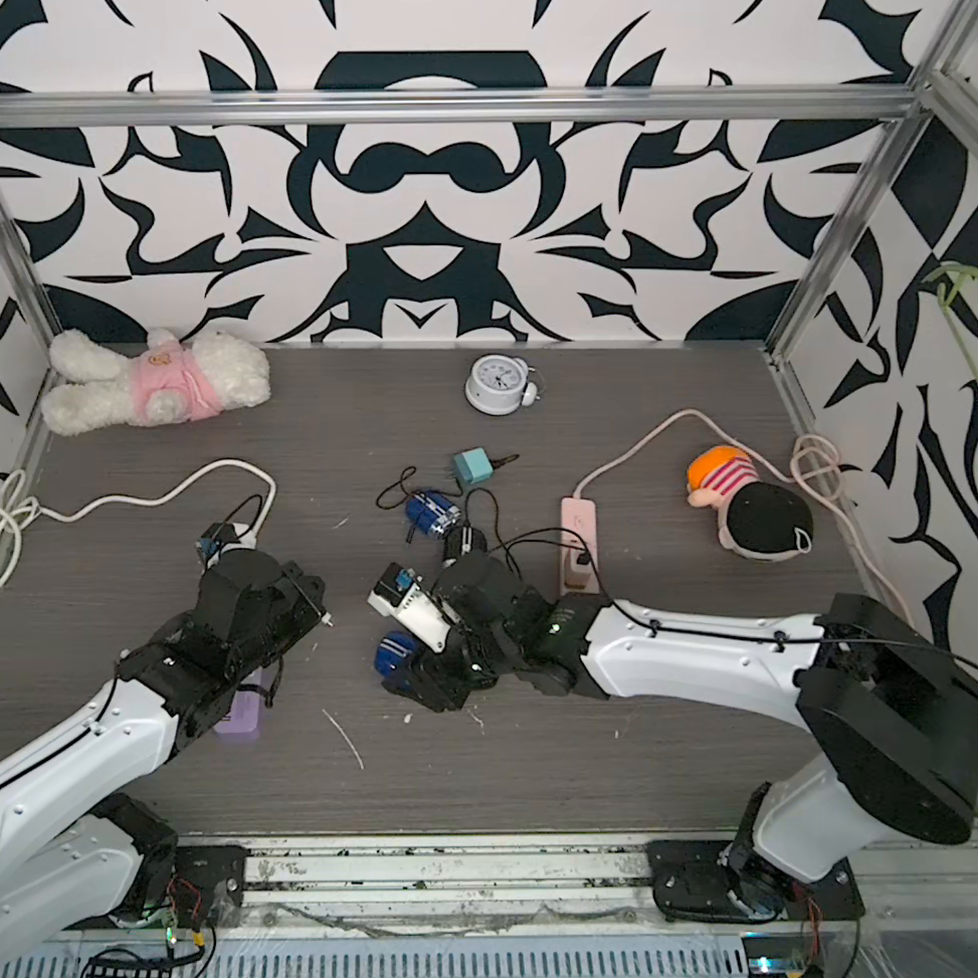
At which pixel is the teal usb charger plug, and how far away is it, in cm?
(474, 464), 104.3 cm
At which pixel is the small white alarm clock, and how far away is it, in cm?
(496, 383), 112.6 cm
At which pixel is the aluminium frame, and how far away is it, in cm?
(972, 904), 74.4 cm
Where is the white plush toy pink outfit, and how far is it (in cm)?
(94, 388), 103.3 cm
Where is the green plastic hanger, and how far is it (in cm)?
(944, 296), 88.7 cm
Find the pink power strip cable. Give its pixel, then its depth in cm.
(815, 461), 113.3 cm
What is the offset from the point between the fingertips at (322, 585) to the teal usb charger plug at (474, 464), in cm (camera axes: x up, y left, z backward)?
12.6, -19.3, -18.5
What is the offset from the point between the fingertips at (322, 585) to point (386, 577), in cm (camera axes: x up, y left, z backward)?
2.9, -7.3, 9.9
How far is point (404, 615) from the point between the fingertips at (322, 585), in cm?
13.0
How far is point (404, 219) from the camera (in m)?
1.092
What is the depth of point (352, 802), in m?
0.808
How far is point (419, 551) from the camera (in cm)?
99.6
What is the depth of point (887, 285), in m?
1.023
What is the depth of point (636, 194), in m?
1.053
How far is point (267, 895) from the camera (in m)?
0.753
